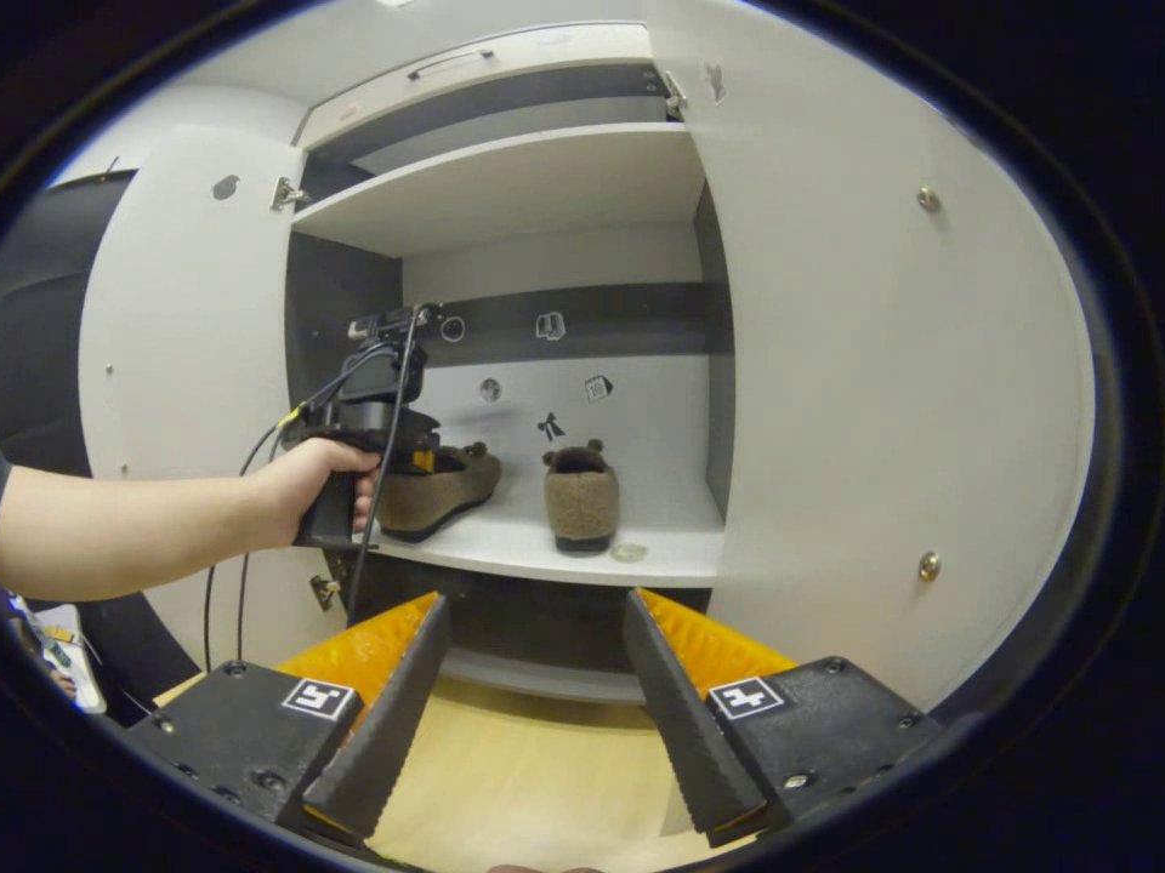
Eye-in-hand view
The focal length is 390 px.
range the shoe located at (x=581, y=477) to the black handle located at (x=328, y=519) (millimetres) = 225
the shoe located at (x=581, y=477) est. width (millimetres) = 67
